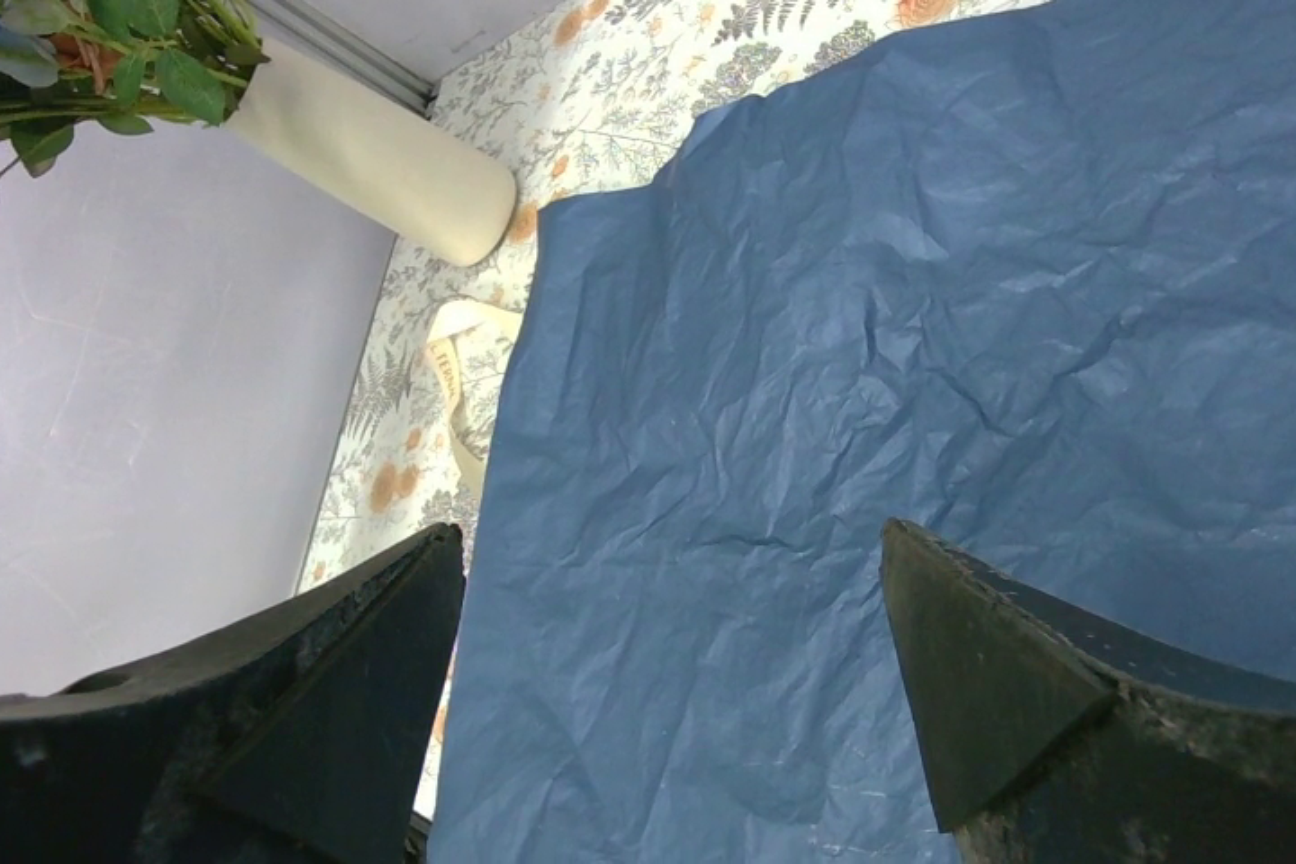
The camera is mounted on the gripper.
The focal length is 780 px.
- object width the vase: 86 millimetres
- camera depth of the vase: 564 millimetres
